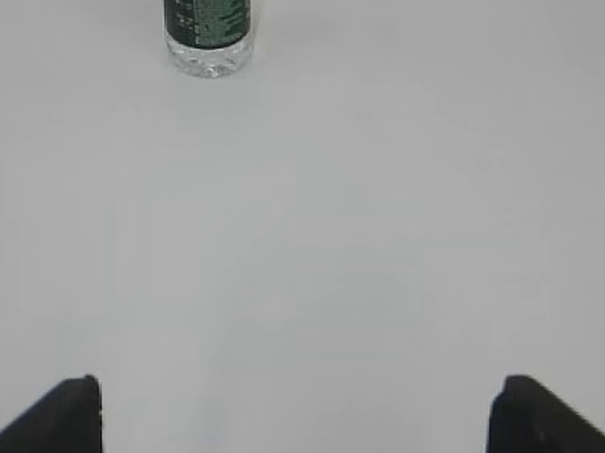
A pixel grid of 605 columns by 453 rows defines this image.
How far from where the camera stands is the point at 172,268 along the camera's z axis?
0.411 metres

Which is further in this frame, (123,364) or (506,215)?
(506,215)

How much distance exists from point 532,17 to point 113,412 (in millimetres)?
430

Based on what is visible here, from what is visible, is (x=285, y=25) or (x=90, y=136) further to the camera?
(x=285, y=25)

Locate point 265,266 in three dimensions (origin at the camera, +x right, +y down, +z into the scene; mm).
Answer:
(-21, 23, 416)

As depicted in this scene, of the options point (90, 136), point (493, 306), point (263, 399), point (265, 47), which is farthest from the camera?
point (265, 47)

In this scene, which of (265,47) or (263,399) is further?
(265,47)

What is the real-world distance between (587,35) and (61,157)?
0.393 m

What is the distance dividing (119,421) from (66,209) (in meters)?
0.140

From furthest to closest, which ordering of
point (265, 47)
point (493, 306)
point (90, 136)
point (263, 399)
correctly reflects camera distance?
1. point (265, 47)
2. point (90, 136)
3. point (493, 306)
4. point (263, 399)

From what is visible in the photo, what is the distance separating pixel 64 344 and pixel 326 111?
229 mm

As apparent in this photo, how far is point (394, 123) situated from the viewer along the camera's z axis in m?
0.497

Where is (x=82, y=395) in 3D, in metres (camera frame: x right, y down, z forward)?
(-0.031, 0.024, 0.106)

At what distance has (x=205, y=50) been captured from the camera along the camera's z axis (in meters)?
0.493

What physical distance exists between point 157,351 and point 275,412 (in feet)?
0.225

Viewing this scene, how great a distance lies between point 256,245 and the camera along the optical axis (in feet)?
1.395

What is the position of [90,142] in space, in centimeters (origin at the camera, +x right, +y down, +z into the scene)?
(-13.2, -5.3, 46.7)

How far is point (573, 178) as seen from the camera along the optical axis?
18.71 inches

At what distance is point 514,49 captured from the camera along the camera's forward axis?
0.554 metres

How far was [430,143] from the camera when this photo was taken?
0.488 meters

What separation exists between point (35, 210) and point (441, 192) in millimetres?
241

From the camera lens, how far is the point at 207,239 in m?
0.425

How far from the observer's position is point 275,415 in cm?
35.9
